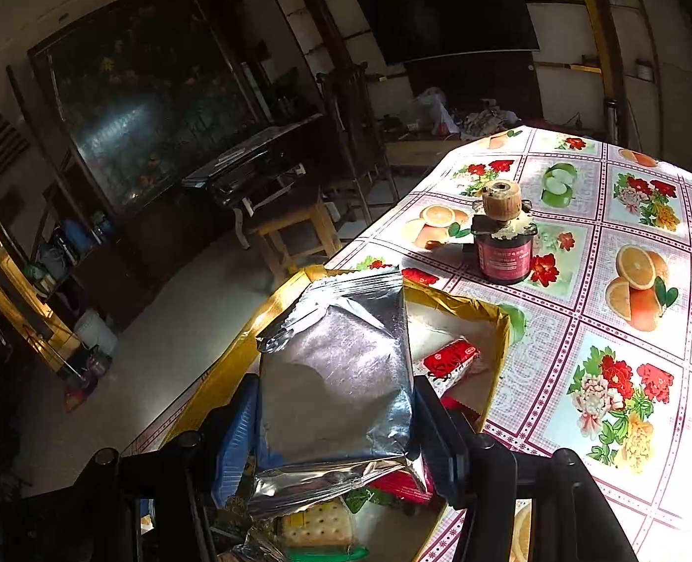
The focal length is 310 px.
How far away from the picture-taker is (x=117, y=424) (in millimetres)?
1320

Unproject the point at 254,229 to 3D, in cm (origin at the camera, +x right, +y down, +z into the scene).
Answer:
(-43.6, -25.0, 140.5)

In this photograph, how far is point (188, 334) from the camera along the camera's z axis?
1750 mm

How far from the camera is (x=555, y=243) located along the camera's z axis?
0.26 m

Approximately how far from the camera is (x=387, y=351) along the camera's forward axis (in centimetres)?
11.2

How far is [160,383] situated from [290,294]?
5.597 ft

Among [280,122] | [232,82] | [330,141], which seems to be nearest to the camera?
[330,141]

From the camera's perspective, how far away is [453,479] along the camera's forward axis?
0.206 ft

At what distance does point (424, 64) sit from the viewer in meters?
1.91

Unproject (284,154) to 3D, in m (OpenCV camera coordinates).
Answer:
(-0.326, -0.694, 1.538)

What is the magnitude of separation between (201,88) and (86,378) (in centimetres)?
289.0

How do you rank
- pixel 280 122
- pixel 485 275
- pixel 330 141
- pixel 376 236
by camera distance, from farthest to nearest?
1. pixel 280 122
2. pixel 330 141
3. pixel 376 236
4. pixel 485 275

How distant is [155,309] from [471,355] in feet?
8.74

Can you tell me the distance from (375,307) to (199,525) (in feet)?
0.34

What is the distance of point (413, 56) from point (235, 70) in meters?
1.86

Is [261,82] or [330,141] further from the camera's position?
[261,82]

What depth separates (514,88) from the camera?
160.6 cm

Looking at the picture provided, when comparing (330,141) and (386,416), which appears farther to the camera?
(330,141)

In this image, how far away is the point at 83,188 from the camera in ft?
5.87

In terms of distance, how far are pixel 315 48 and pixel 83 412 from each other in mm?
3745

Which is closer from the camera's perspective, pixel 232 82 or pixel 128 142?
pixel 128 142

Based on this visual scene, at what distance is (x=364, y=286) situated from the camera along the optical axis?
0.14 m

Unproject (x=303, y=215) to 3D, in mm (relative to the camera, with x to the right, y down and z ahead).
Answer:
(-197, -304, 1387)
